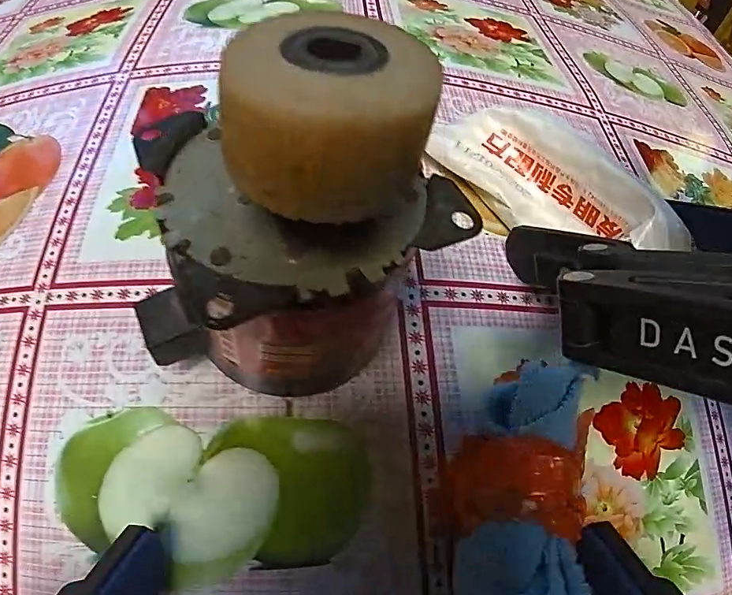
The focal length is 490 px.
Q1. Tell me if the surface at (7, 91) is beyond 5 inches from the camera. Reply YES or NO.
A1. YES

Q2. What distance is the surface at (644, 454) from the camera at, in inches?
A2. 5.5

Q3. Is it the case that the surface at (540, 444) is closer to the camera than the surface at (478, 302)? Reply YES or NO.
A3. YES

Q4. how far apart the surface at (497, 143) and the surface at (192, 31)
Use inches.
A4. 6.8

